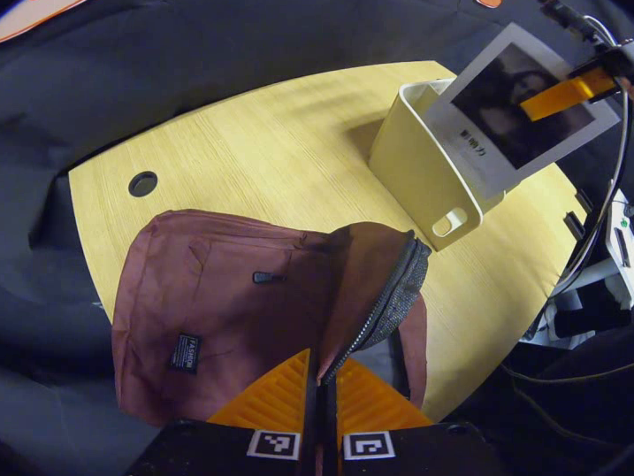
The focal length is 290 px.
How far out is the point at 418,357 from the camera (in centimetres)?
35.8

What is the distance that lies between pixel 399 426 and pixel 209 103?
2.166ft

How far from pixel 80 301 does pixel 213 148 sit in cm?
42.4

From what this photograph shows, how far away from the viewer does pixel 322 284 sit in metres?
0.35

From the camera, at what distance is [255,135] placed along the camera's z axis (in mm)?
509

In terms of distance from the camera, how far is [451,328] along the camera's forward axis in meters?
0.41

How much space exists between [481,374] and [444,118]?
49.3 cm

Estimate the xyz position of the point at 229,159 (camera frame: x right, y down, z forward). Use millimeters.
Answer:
(-158, -162, 480)

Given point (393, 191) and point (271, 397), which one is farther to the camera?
point (393, 191)

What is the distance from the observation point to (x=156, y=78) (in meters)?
0.34

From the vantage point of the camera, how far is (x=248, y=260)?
335 millimetres

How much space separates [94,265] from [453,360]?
0.62 metres

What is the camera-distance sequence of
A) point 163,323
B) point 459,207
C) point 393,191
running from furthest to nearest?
1. point 393,191
2. point 459,207
3. point 163,323

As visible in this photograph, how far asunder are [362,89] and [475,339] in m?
0.68

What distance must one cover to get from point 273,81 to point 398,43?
1.210 feet

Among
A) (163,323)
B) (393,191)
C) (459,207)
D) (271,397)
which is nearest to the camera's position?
(271,397)

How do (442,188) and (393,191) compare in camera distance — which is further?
(393,191)

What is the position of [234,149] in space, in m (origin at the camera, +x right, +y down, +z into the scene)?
(-0.153, -0.189, 0.490)

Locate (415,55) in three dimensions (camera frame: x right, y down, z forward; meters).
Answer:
(0.309, -0.655, 0.677)

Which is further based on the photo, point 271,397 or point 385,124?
point 385,124

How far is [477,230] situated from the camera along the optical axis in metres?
0.50

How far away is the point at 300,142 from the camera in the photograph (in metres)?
0.52

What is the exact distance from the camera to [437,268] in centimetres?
45.2
